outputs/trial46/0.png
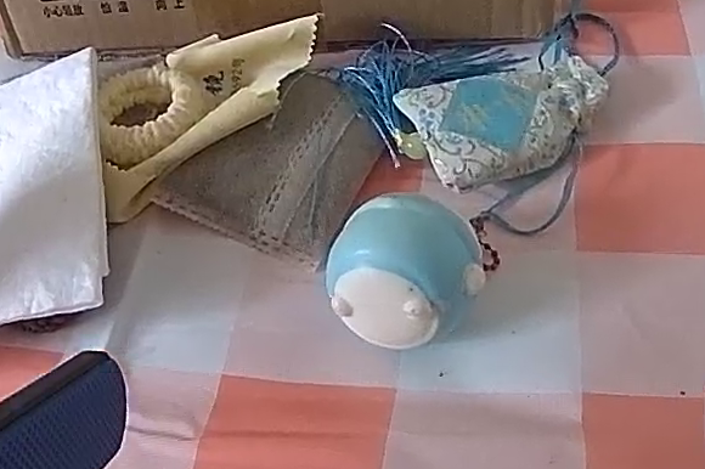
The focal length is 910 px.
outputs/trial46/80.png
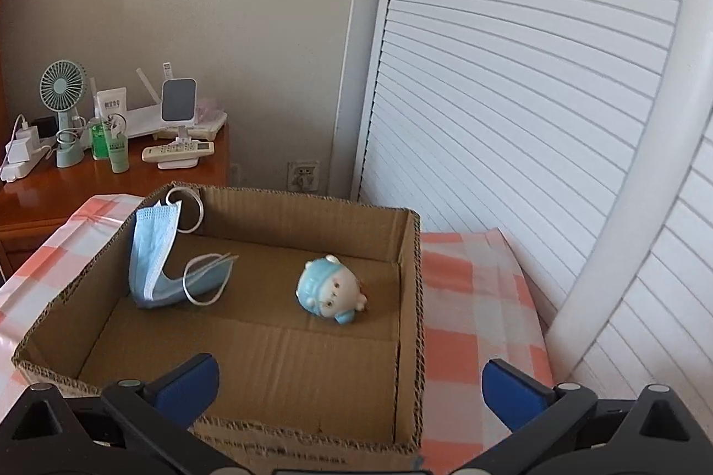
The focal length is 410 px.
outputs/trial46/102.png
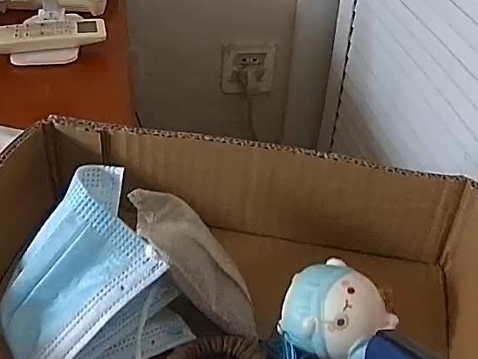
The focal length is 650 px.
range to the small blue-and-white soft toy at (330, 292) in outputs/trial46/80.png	32 cm
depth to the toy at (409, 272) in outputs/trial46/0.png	26 cm
